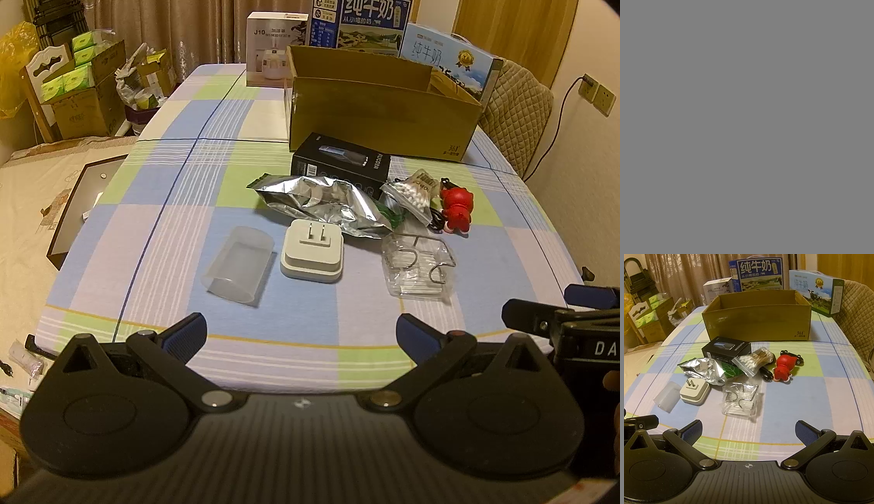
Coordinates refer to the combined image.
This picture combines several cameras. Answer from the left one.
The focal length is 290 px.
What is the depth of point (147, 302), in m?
0.264
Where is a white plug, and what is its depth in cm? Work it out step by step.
Pixel: (312, 250)
Edges: (282, 246), (343, 255)
Apparent size = √((343 - 282)² + (255 - 246)²) = 62 px
Physical size ≈ 6.2 cm
Distance from the camera = focal length · physical size / apparent size = 290 · 6.2 / 62 = 29.0 cm
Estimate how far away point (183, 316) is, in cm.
26.1
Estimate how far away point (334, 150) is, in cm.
38.8
